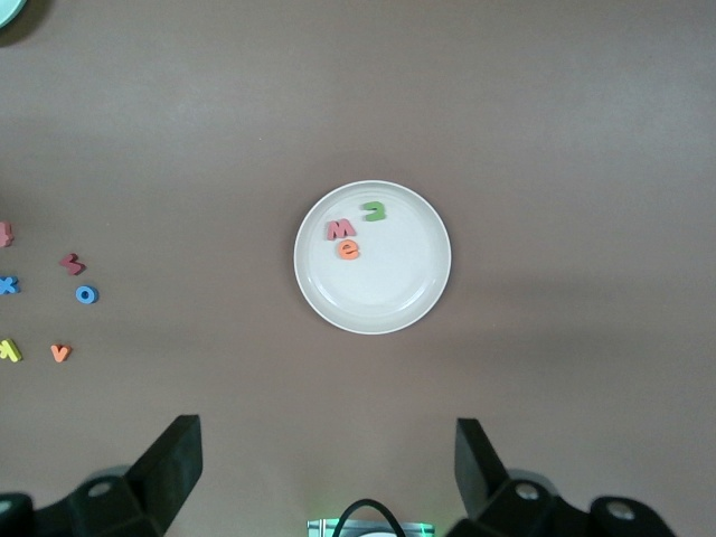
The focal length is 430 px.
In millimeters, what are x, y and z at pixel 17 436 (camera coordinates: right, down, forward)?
(-512, 248, 640)

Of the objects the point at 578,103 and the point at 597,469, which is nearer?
the point at 578,103

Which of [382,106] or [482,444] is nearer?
[482,444]

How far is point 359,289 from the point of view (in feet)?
1.89

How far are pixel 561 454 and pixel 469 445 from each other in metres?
0.61

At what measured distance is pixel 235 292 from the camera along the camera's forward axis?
58.6 centimetres

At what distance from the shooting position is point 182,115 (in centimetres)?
53.6

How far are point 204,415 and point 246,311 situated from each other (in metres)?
0.17

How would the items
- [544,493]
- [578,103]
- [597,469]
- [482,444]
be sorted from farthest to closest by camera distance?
[597,469] → [578,103] → [482,444] → [544,493]

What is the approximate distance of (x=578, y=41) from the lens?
1.674 feet

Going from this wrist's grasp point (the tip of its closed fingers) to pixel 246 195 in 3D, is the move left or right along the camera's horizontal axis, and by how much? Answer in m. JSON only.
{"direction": "left", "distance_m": 0.136}

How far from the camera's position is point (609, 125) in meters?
0.53

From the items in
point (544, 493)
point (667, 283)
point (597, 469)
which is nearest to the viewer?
point (544, 493)

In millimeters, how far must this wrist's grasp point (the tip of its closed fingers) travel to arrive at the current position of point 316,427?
497

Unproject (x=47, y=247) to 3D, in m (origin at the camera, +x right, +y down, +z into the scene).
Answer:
(-0.421, -0.030, 0.576)

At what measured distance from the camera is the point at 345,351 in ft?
1.97

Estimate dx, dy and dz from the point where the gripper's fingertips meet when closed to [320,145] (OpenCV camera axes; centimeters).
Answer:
(-4.0, -21.5, 37.8)

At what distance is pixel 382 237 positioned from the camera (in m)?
0.56

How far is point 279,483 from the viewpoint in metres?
0.65

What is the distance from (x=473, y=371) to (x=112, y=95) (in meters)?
0.59

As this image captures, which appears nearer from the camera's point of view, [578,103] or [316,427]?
[578,103]

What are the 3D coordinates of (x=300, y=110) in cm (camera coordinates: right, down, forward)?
(-7.4, -19.7, 53.2)

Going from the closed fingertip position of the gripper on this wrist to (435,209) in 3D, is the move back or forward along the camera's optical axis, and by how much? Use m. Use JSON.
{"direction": "forward", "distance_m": 0.392}

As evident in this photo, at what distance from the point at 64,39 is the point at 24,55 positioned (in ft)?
0.18

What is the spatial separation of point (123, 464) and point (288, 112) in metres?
0.57

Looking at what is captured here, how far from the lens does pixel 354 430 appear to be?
628 millimetres

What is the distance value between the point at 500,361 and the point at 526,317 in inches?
2.83
